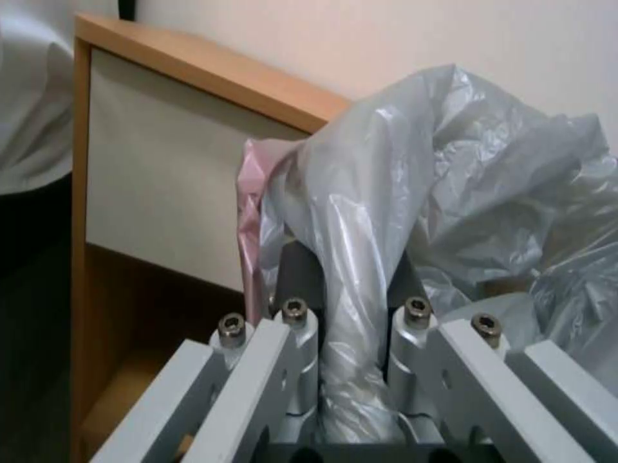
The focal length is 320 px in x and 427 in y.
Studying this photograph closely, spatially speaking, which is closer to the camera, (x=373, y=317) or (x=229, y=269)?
(x=373, y=317)

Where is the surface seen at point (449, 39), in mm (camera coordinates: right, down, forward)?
(256, -260, 573)

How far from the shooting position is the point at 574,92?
0.601m

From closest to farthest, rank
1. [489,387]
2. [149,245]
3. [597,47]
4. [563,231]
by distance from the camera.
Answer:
[489,387] → [563,231] → [149,245] → [597,47]

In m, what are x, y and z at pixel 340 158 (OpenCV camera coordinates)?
(0.012, -0.020, 0.120)

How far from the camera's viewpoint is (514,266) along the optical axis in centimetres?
15.6

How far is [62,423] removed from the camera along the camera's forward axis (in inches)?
17.97

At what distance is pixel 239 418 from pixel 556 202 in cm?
16.2

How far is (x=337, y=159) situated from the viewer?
0.120 m

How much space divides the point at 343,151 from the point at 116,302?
413 mm

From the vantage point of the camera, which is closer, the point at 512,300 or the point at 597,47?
the point at 512,300

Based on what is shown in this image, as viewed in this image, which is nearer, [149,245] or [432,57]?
[149,245]

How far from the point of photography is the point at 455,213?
0.142m

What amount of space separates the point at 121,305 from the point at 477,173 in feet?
1.513

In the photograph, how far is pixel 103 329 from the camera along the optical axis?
1.315 ft

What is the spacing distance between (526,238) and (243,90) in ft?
0.710

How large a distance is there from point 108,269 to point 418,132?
0.386 m

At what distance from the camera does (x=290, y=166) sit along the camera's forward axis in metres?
0.135

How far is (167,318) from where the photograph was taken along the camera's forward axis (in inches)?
22.65

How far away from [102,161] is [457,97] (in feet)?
0.995

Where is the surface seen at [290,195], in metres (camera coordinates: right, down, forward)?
(-0.007, -0.011, 0.130)

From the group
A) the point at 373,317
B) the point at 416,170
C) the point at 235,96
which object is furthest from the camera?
the point at 235,96

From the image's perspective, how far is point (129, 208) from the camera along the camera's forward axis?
0.311 m
